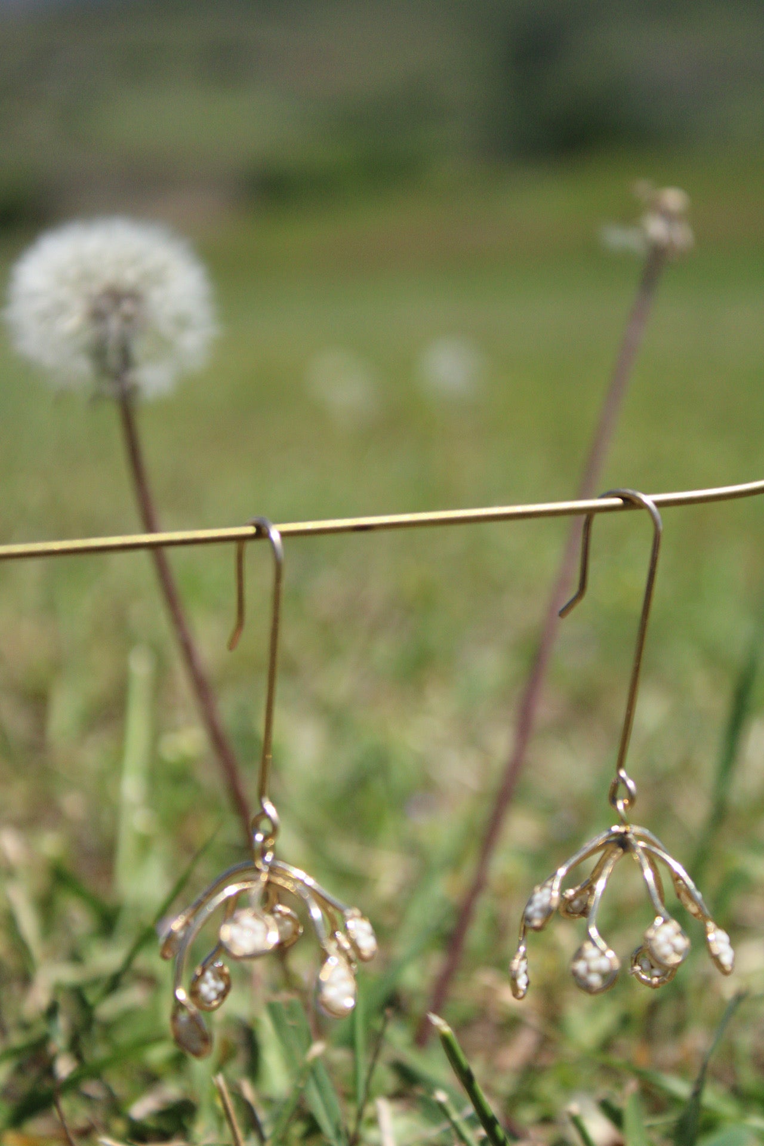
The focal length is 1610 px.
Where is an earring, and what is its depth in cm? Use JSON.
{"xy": [261, 889], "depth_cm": 15.8}
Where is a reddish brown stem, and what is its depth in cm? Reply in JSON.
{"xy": [549, 632], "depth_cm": 20.6}
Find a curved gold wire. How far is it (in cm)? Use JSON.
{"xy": [641, 634], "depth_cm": 15.9}
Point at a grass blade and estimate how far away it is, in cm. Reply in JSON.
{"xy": [154, 924], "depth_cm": 20.0}
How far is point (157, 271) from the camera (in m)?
0.210
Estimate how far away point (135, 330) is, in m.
0.207
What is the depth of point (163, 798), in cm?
26.8
